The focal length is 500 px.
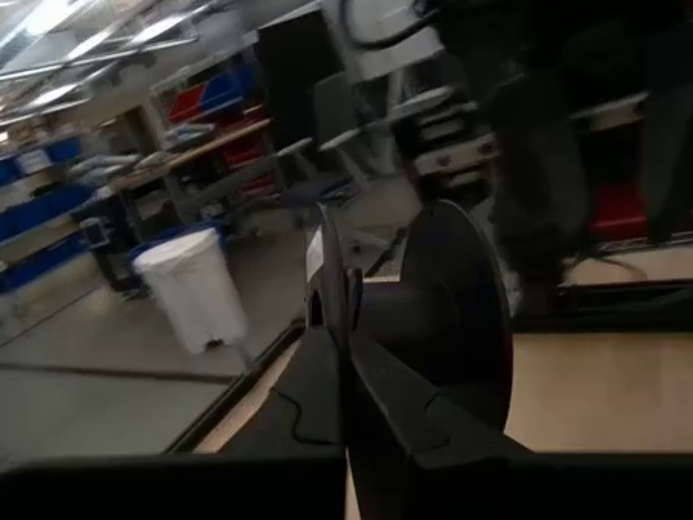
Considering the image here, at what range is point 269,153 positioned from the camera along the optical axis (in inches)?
152.88

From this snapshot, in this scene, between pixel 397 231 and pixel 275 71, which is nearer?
pixel 397 231

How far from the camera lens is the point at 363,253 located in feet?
10.838

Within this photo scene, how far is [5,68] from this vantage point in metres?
5.018

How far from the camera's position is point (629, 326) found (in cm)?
54.8

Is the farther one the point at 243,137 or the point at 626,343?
the point at 243,137

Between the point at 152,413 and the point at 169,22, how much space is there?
15.676 ft

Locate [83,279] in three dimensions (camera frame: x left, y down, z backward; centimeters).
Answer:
(274.2, 20.0, -495.2)

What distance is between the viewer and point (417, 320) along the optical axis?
0.445 ft

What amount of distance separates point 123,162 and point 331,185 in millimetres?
1739

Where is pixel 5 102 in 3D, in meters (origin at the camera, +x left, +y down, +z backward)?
(3.744, -1.733, -5.138)

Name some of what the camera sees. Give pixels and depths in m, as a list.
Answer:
- round coil (449, 302): 0.140 m

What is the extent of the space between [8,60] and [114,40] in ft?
3.695

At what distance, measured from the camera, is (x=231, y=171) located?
388.5 cm

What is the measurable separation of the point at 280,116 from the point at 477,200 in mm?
3857

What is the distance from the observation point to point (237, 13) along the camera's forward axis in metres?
5.319

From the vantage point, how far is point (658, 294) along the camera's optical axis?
0.562 meters

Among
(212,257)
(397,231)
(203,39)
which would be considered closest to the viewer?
(212,257)
